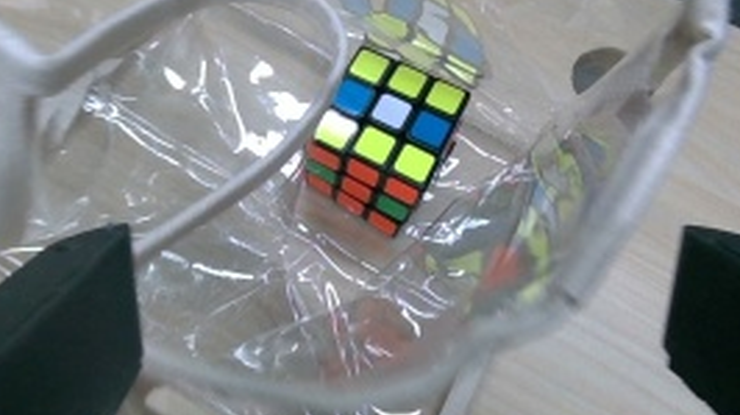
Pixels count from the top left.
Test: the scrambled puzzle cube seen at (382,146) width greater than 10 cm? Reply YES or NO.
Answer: NO
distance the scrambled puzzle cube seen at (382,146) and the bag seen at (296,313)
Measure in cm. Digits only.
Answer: 8.8
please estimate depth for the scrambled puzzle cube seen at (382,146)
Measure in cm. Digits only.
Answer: 27.2
